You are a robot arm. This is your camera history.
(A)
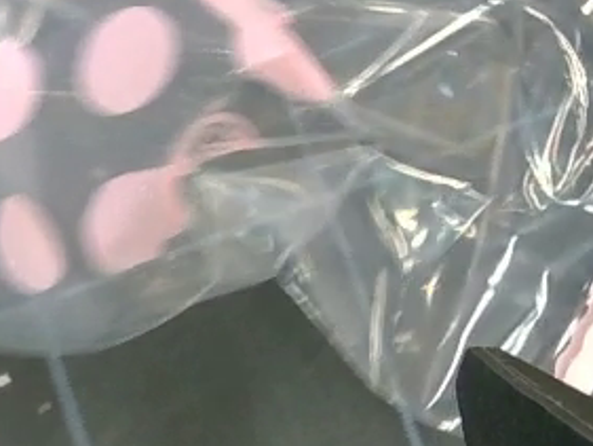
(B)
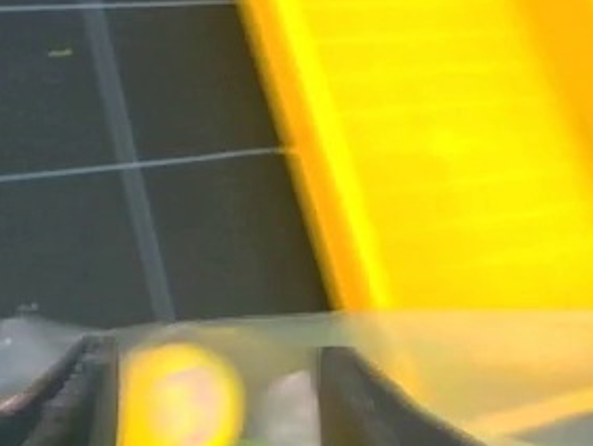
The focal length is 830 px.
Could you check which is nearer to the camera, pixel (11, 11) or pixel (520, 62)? pixel (11, 11)
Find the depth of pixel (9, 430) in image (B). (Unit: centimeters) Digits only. 10.2
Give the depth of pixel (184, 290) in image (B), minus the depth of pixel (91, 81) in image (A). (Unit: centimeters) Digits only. 22.4
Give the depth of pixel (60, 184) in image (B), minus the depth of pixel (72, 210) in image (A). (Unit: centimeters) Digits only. 22.2
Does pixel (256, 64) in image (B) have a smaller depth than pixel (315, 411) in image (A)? no
